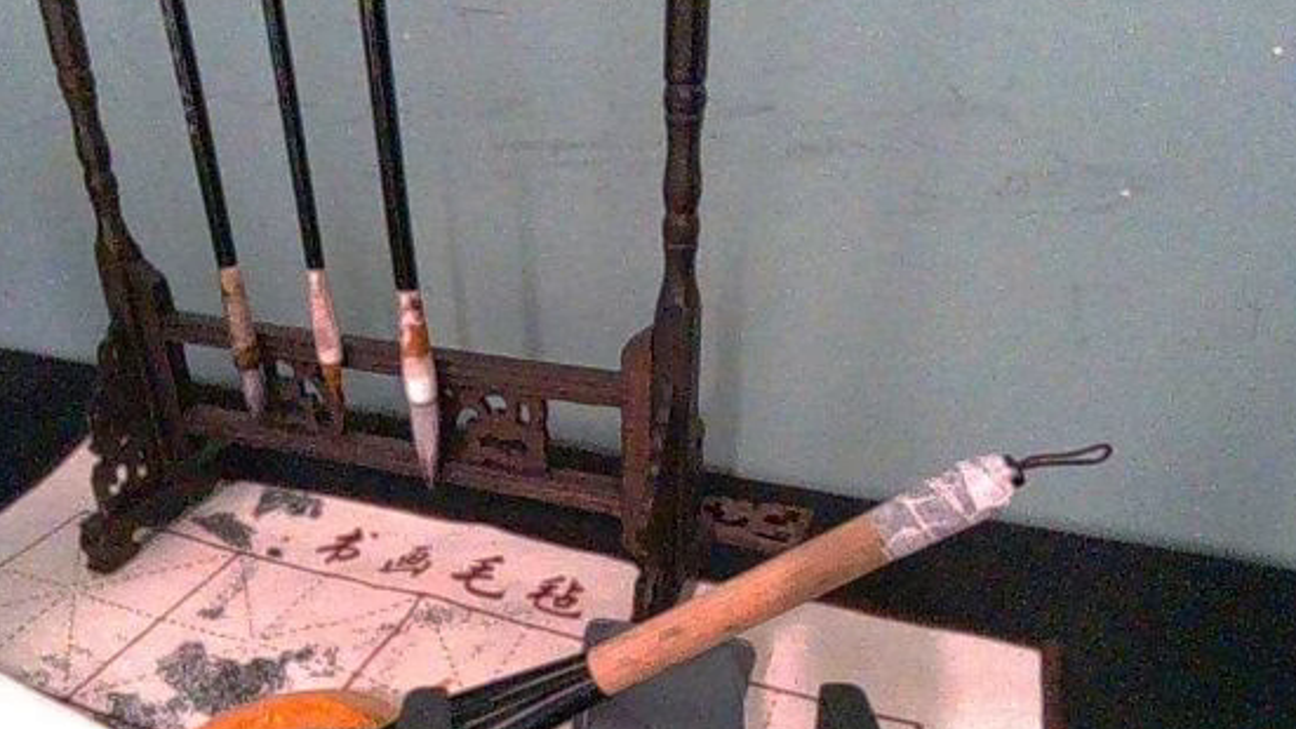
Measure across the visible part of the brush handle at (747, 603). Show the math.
Actual size ≈ 11.6 cm
Opposite edges: (594, 681), (1014, 469)
Size in pixels = √((1014 − 594)² + (681 − 469)²) = 470 px
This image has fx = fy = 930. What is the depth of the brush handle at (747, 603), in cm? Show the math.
Distance = focal length × actual size / size in pixels = 930 × 11.6 / 470 = 23.0 cm
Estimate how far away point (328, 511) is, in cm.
45.8
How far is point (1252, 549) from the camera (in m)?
0.41
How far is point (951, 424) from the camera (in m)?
0.43
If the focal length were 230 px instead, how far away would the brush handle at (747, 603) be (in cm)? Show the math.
Distance = focal length × actual size / size in pixels = 230 × 11.6 / 470 = 5.7 cm
